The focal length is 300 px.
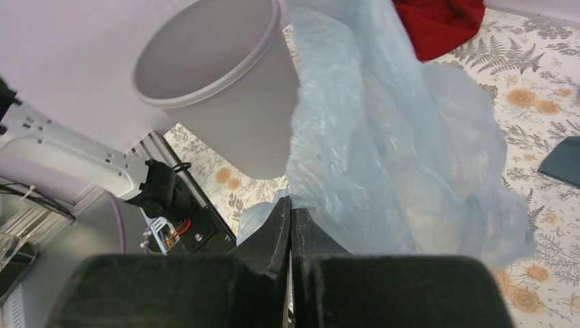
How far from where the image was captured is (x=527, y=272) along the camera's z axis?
37.9 cm

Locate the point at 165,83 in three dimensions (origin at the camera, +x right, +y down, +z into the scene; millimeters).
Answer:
(-212, -140, 492)

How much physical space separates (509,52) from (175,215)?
2.310 feet

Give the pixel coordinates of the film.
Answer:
[383, 137]

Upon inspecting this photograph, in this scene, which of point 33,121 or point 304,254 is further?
point 33,121

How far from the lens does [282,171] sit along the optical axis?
0.573m

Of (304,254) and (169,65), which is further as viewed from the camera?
(169,65)

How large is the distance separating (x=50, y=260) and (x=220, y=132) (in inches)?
24.03

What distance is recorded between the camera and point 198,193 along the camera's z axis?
63.8cm

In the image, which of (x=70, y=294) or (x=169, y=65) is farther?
(x=169, y=65)

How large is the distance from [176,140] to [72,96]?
23.6 cm

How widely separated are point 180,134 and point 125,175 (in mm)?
313

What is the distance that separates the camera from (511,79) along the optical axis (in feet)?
1.699

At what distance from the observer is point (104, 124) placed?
730 millimetres

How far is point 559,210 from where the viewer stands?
0.400 meters

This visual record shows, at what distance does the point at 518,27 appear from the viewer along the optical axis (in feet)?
1.859

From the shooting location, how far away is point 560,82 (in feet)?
1.593

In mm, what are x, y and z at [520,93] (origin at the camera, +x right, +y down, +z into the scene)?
(390, -127, 500)
